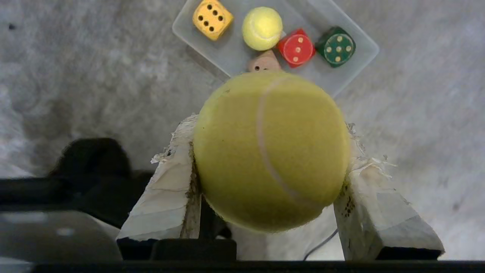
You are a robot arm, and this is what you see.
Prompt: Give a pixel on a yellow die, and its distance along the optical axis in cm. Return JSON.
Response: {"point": [212, 19], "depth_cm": 37}

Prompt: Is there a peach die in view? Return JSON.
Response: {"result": true}

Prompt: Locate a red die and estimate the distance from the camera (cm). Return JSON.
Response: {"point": [296, 48], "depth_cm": 38}

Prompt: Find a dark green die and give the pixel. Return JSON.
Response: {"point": [335, 46]}

